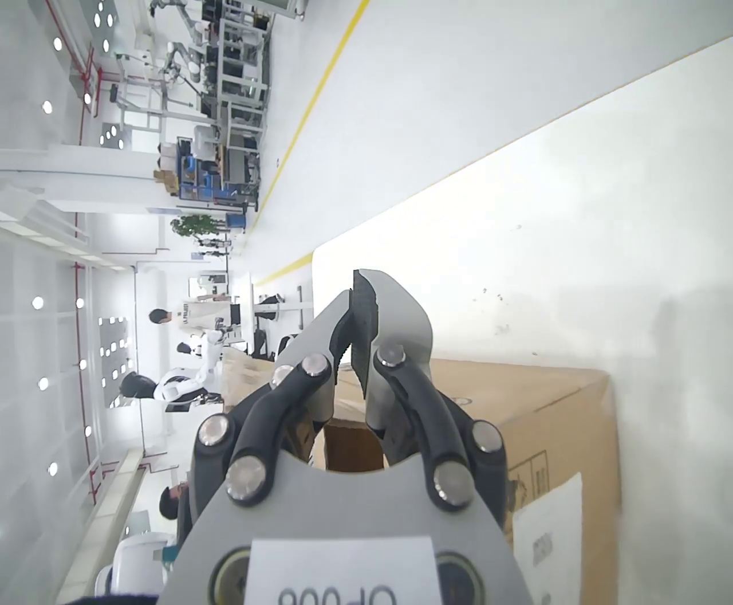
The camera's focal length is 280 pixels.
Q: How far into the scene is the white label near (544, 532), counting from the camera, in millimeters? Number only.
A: 148
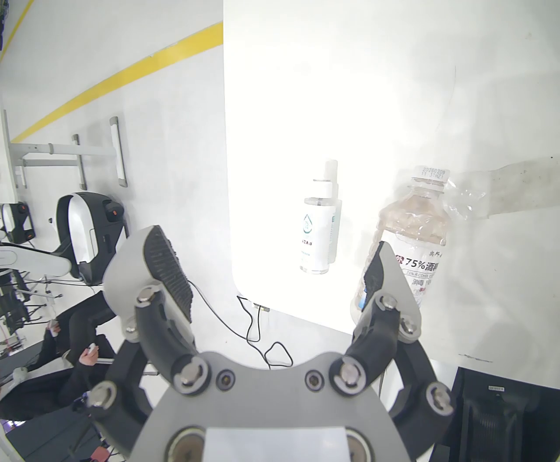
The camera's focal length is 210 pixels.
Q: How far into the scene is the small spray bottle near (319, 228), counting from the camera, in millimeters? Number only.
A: 250
